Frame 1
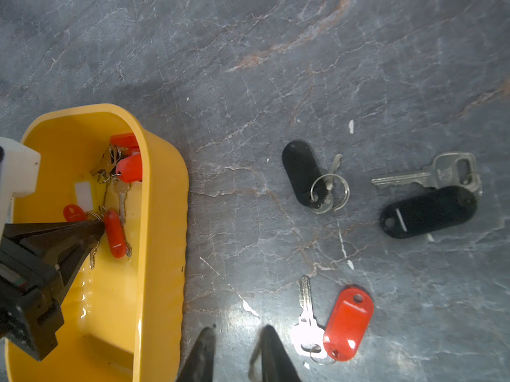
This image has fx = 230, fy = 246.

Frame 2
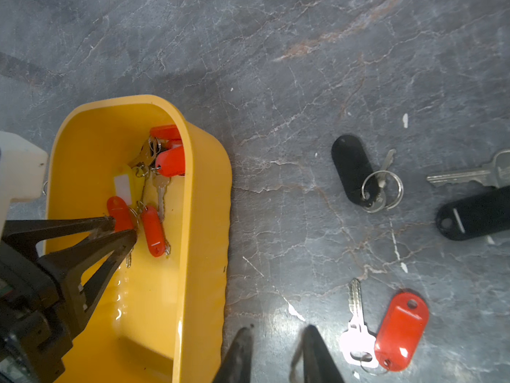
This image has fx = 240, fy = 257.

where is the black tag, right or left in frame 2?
right
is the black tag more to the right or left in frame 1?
right
